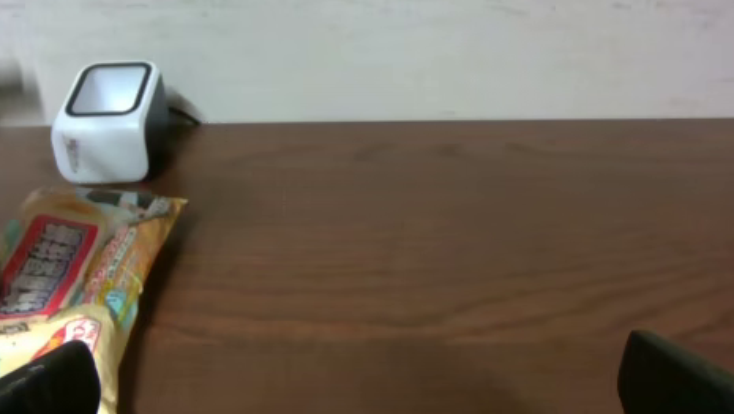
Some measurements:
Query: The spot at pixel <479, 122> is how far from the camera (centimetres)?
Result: 60 cm.
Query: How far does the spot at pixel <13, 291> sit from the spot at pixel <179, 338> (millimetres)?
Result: 100 mm.
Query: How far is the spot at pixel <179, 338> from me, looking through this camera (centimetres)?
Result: 32 cm.
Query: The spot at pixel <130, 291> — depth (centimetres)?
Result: 31 cm.
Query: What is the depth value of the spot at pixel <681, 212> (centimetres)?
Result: 44 cm.
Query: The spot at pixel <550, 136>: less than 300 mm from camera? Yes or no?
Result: No.
